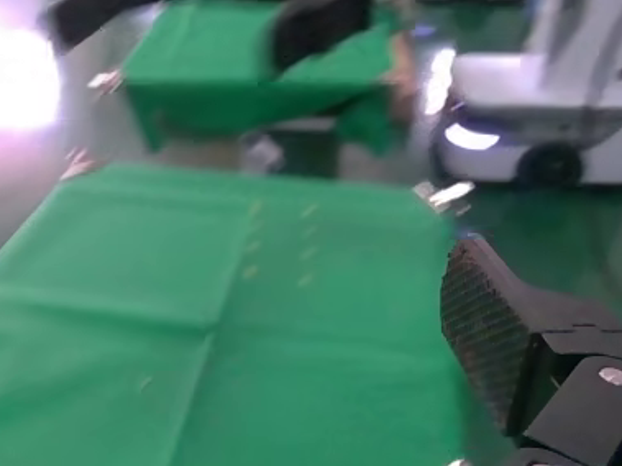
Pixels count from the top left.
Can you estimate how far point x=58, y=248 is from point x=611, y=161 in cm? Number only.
215.6
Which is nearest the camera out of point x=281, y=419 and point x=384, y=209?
point x=281, y=419
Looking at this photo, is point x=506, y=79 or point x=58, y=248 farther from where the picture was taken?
point x=506, y=79
